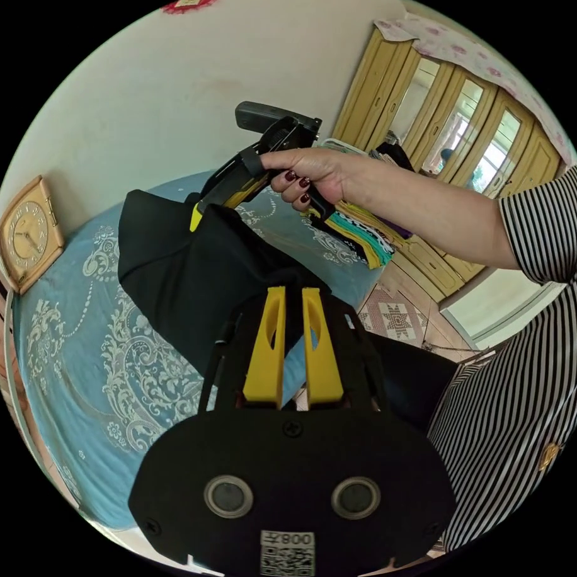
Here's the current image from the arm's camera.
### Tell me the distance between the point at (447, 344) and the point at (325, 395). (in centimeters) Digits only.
208.5

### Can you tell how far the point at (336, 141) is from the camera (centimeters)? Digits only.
118.1

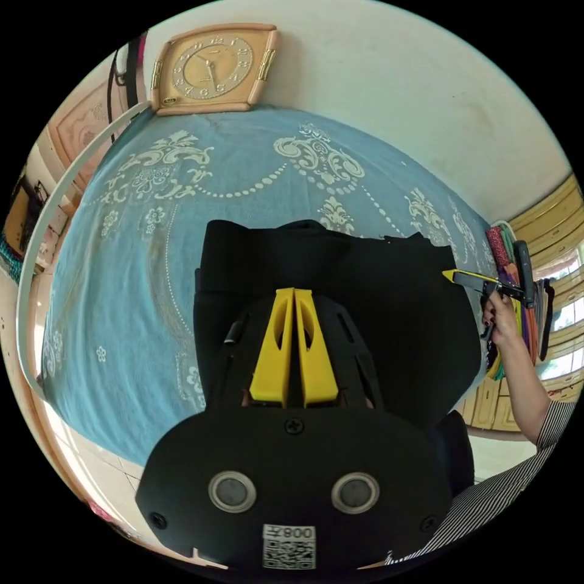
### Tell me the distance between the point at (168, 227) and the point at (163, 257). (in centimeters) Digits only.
5.5

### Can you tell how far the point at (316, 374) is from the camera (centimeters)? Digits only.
6.9

